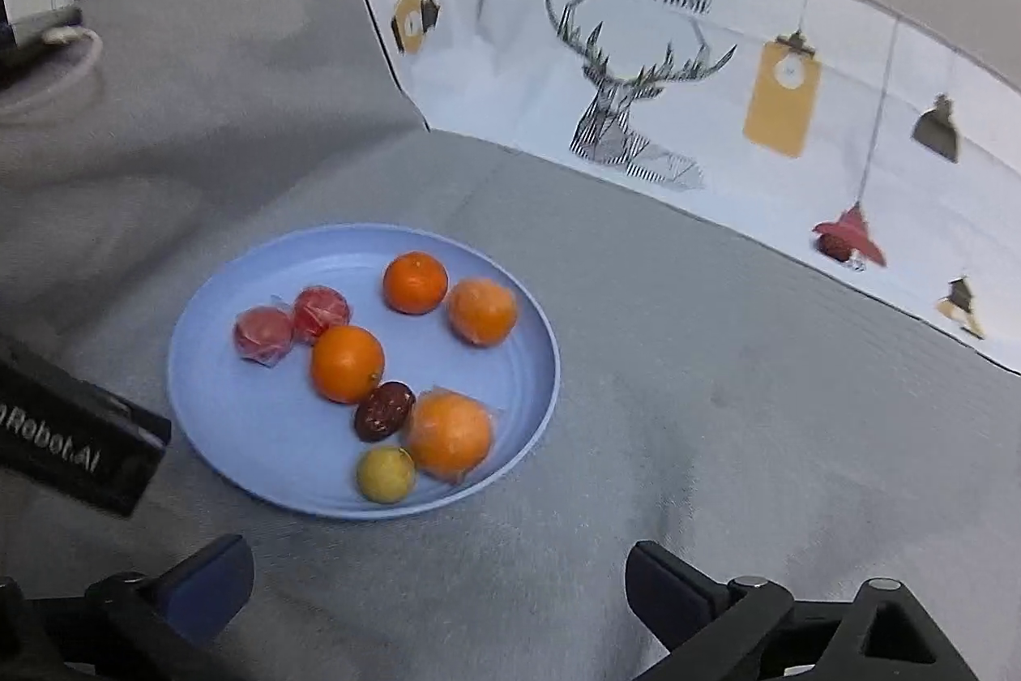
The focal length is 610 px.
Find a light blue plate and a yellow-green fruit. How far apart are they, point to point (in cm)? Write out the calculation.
Light blue plate: at (252, 442), depth ≈ 28.4 cm
Yellow-green fruit: at (386, 474), depth ≈ 26.2 cm
Difference across the image ≈ 6.9 cm
Depth difference = 28.4 - 26.2 = 2.2 cm
Total distance = sqrt(difference across the image^2 + depth difference^2) = sqrt(6.9^2 + 2.2^2) = 7.2 cm
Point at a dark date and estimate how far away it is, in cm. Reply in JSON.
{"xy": [383, 410], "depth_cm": 28.4}
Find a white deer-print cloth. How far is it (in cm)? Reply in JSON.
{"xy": [728, 95], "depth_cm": 47.8}
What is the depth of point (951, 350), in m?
0.387
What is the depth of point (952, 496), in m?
0.292
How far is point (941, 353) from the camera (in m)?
0.383
